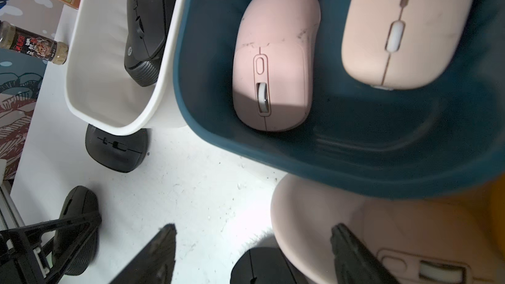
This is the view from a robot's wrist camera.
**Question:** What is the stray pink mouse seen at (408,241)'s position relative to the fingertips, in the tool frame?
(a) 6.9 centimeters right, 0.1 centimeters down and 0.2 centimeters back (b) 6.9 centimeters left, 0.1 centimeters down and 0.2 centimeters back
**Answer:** (a)

